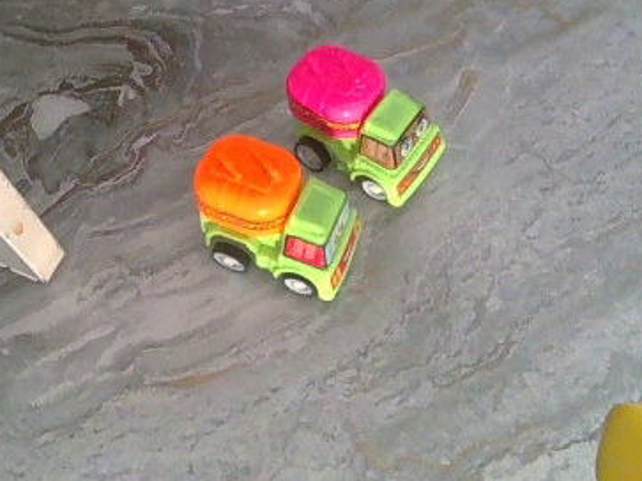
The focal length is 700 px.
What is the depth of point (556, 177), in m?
0.230
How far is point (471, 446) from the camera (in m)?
0.191
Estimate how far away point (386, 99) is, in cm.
21.3
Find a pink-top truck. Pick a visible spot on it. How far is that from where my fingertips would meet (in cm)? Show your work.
Where the fingertips would meet: pixel (246, 449), depth ≈ 9.3 cm
Pink-top truck: pixel (366, 126), depth ≈ 21.1 cm
Ahead = object depth − fingertip depth = 21.1 − 9.3 = 11.8 cm
Right of the fingertips ≈ 3.8 cm
Down from the fingertips ≈ -5.4 cm
Straight-line distance = √(ahead² + right² + down²) = √(11.8² + 3.8² + (-5.4)²) = 13.5 cm
